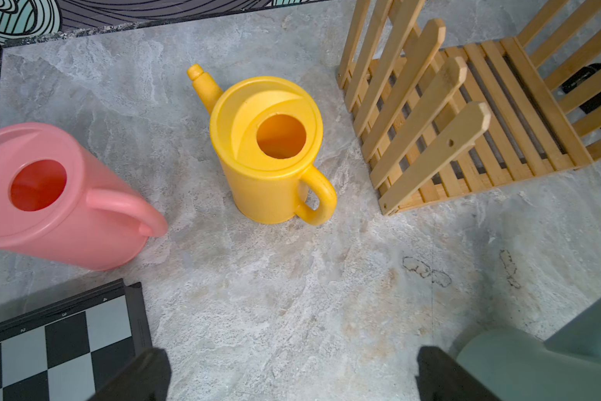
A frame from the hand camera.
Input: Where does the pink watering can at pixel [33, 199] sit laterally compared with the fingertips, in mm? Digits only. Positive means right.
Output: -205
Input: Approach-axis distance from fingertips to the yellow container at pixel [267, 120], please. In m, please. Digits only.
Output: 0.165
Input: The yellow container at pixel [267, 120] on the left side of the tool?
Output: Yes
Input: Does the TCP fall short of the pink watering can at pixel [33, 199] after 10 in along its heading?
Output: No
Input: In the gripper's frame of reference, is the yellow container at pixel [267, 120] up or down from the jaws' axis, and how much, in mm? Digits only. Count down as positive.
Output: -54
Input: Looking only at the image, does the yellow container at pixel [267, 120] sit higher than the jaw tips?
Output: Yes
